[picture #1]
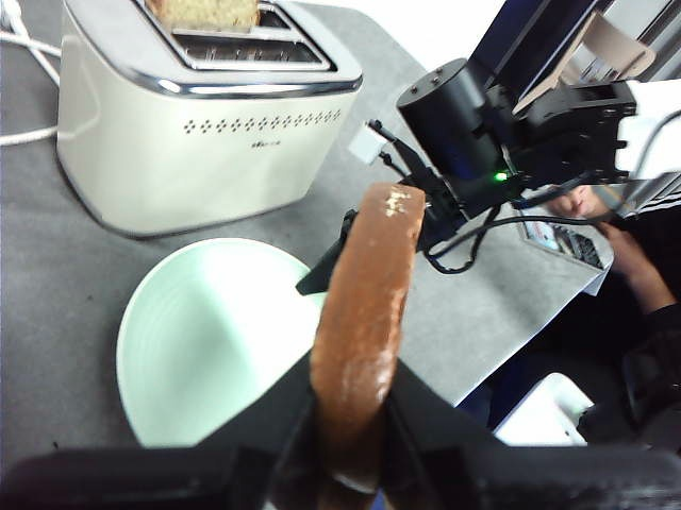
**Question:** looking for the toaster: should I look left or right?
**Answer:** Left.

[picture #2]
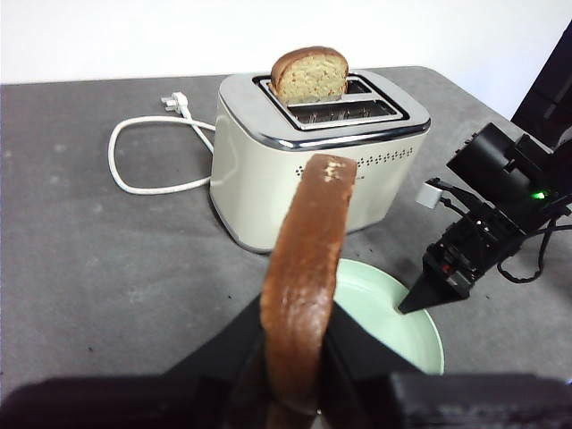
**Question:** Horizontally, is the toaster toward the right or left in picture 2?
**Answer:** Right.

